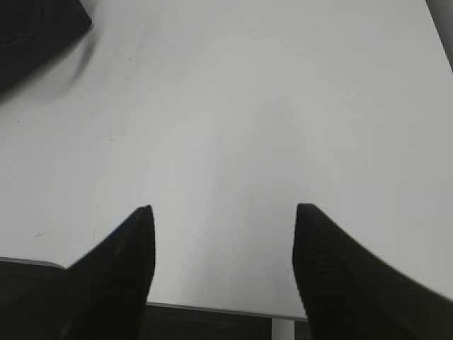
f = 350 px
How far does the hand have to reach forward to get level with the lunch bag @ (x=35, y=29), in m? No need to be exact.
0.30
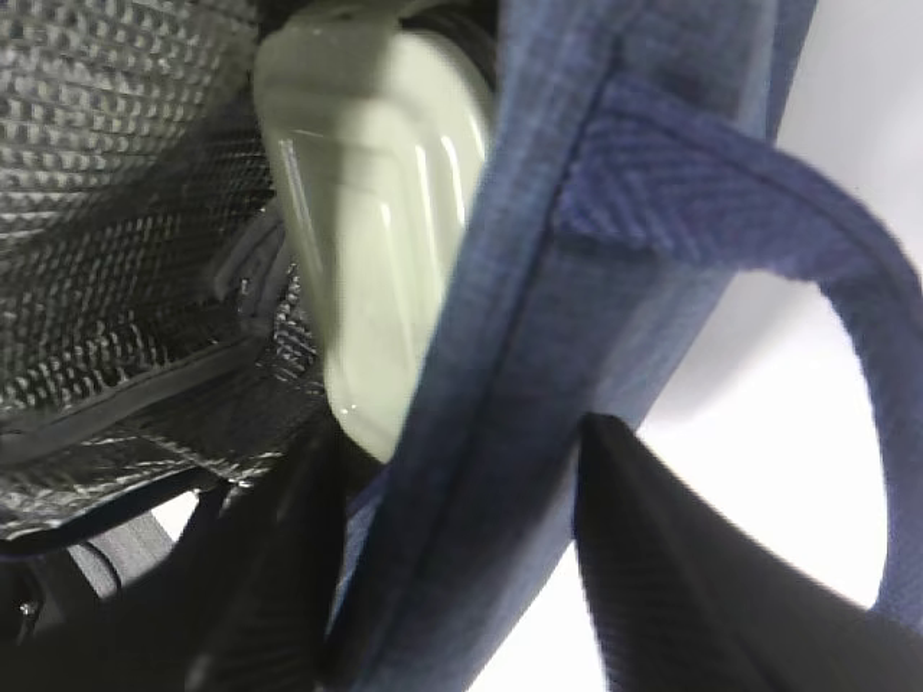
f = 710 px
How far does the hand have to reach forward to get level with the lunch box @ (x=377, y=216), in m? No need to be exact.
0.06
